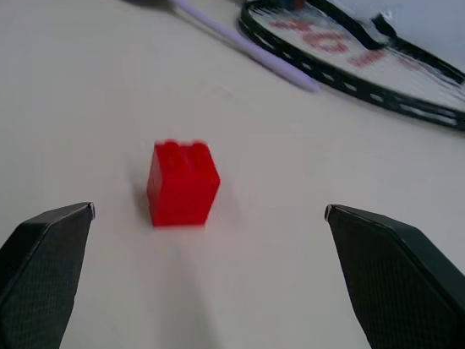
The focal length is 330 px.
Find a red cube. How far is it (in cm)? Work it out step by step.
Position in the image: (182, 182)
Edges: (183, 143), (183, 226)
Span in the image = 226 - 143 = 83 px
Actual span ≈ 4.7 cm
Depth = focal length · actual span / span in the image = 330 · 4.7 / 83 = 18.7 cm
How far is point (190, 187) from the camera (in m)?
0.173
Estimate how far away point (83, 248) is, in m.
0.095
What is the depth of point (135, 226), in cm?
18.9
